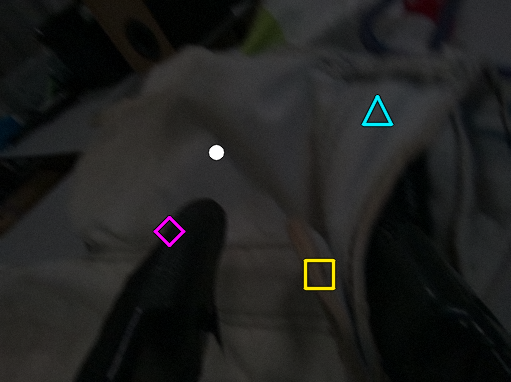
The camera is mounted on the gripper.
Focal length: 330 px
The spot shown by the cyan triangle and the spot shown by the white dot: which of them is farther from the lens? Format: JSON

{"value": "spot shown by the white dot"}

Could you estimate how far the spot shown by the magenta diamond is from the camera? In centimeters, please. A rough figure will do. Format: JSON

{"value_cm": 8}

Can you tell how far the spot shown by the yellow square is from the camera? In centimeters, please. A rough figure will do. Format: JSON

{"value_cm": 7}

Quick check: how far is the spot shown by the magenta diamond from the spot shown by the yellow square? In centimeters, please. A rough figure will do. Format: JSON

{"value_cm": 4}

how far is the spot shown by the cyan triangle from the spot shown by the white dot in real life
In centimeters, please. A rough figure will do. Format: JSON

{"value_cm": 7}

